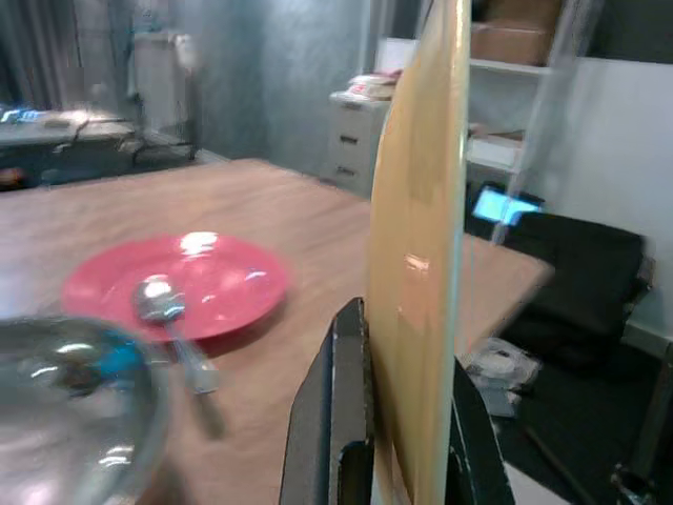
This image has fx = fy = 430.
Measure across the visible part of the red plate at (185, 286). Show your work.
True span: about 20.2 cm
Endpoints: (64, 290), (287, 283)
Apparent span = sqrt((287 - 64)^2 + (290 - 283)^2) = 223 px
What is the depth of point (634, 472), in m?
0.966
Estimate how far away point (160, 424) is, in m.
0.204
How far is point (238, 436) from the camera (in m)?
0.272
